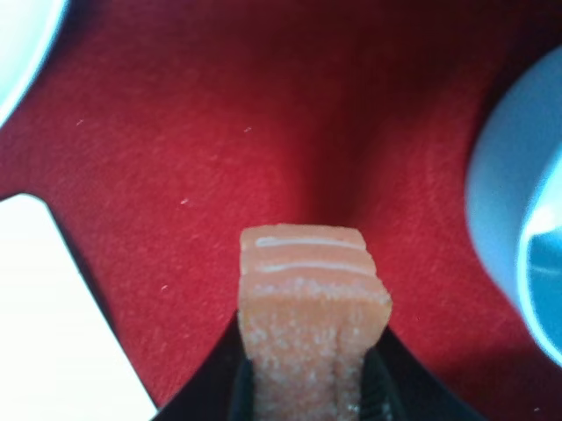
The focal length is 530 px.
Check which of point <528, 390> and point <3, 247> is farther from the camera.
Point <528, 390>

How far does point <207, 276> lie from the point of view of this shot? Roughly is fine. Write numbers in words.
Two hundred millimetres

Give the depth of point <25, 213> relative to the camera. Roughly is fine. Write numbers in words.
One hundred seventy-nine millimetres

Depth order question: does point <449, 354> come after point <325, 214> going away from the camera? Reply YES or NO.
YES

